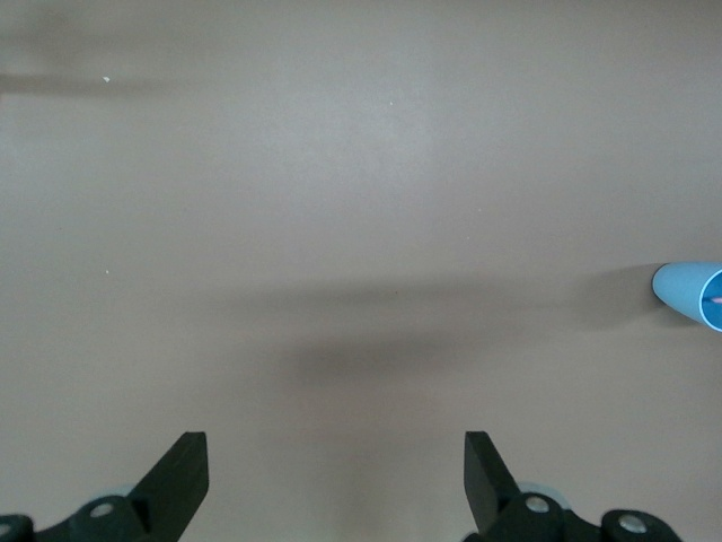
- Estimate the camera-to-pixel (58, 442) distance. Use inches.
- Around 25.0 inches.
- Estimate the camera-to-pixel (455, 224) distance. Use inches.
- Around 22.5 inches.
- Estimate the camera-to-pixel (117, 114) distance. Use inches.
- Around 21.4 inches.
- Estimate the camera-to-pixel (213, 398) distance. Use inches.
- Around 24.5 inches.
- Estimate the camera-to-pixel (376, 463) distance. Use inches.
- Around 25.3 inches.
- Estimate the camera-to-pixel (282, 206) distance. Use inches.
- Around 22.3 inches.
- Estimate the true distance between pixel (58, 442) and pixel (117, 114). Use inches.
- Around 18.7 inches.
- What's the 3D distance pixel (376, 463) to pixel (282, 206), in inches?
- Around 15.6 inches.
